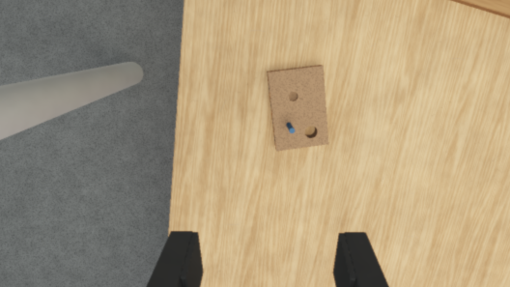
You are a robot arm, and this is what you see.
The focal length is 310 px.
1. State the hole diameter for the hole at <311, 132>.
0.019 m
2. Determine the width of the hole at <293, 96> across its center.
0.014 m
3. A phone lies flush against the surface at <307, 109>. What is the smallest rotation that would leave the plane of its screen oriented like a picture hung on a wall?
90 deg
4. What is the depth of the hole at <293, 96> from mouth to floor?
0.007 m
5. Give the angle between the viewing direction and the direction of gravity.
19 deg
